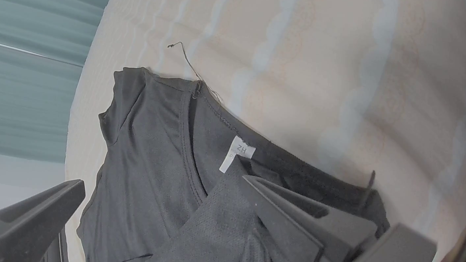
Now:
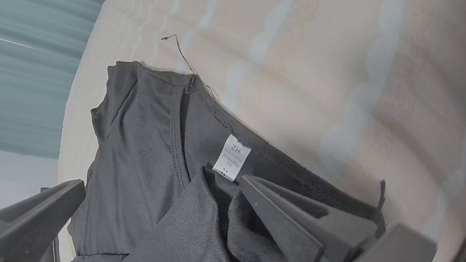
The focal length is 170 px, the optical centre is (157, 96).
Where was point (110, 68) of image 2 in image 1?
[116, 74]
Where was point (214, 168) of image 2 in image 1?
[222, 168]
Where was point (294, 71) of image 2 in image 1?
[293, 78]
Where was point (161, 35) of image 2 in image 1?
[167, 43]
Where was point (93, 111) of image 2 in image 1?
[101, 116]
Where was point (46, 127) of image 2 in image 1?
[51, 132]
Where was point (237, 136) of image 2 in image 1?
[242, 137]
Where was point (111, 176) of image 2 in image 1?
[122, 178]
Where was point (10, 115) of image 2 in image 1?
[14, 120]
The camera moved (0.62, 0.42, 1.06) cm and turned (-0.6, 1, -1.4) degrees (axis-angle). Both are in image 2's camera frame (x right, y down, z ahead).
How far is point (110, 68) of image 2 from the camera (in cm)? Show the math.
Same point in image 1: (116, 74)
Lens distortion: small
Corrected for the turn = (116, 74) rotated by (0.6, -1, 1.4) degrees = (113, 71)
Parallax in x = 113 - 110 = 3 px, too small to triangulate
Depth ≈ 37.1 cm
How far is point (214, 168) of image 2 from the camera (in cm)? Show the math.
Same point in image 1: (222, 168)
Lens distortion: too large to triangulate
Depth ≈ 11.5 cm
